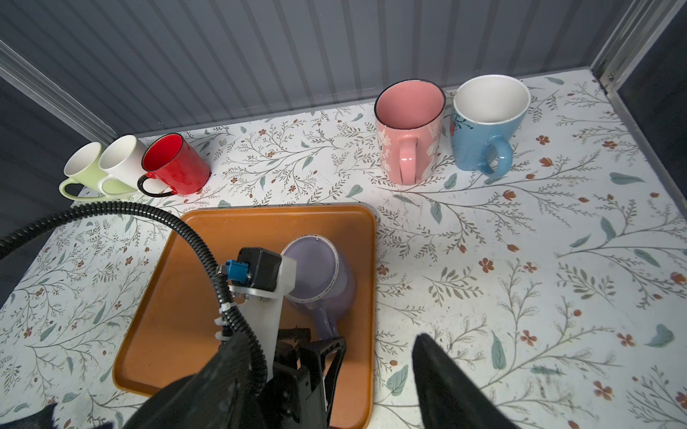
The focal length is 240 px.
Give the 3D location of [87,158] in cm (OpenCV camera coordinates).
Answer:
(-49.9, -9.7, 49.5)

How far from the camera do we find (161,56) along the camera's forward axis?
514 millimetres

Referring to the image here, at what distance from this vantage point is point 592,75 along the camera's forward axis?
1.281ft

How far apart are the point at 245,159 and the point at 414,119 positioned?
0.345 meters

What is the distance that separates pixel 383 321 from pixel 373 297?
0.028m

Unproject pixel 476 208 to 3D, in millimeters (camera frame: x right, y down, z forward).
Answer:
(205, 0, 338)

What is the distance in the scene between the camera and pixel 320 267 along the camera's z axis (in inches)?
10.36

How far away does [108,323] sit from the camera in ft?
1.337

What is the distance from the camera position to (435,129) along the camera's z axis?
11.59 inches

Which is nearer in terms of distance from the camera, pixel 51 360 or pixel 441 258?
pixel 441 258

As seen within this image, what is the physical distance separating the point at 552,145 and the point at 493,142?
151 millimetres

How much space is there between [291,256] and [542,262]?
29.8 centimetres

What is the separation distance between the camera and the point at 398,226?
357 mm

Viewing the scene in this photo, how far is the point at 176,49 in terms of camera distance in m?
0.497

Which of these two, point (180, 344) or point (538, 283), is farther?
point (180, 344)

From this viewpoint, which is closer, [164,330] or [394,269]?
[394,269]

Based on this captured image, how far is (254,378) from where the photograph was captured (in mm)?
159

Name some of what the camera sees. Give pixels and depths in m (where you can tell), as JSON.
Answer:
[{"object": "pink mug", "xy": [408, 126]}, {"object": "desk", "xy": [501, 267], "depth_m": 0.296}, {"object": "orange tray", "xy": [178, 297], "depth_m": 0.392}]
